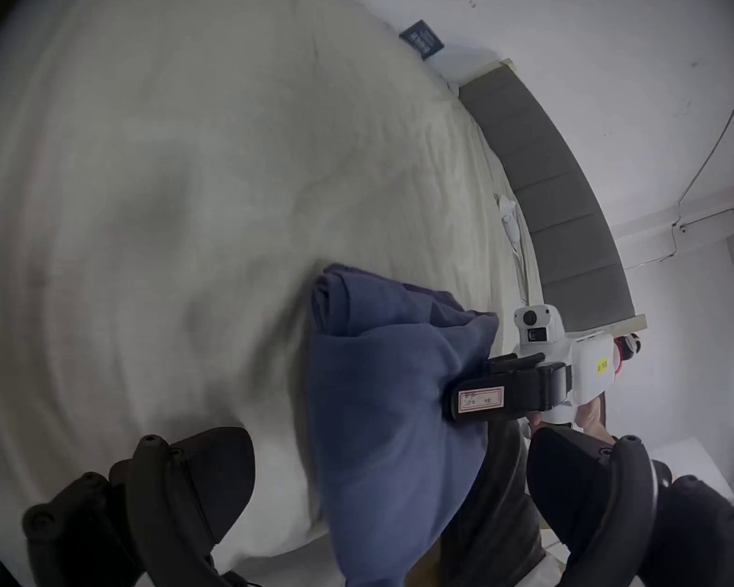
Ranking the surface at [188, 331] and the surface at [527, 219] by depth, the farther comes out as the surface at [527, 219].
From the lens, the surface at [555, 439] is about seven centimetres away.
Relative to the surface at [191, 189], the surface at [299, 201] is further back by four centimetres.
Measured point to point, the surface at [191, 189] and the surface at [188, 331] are five centimetres apart.
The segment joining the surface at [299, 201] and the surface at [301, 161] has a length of three centimetres.
